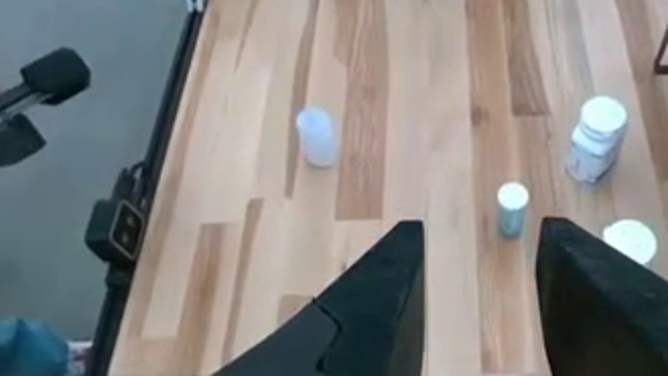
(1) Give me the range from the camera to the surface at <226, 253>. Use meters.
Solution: 0.650
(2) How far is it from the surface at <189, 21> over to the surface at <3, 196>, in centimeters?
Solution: 129.7
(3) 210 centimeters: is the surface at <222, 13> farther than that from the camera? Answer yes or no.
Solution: no
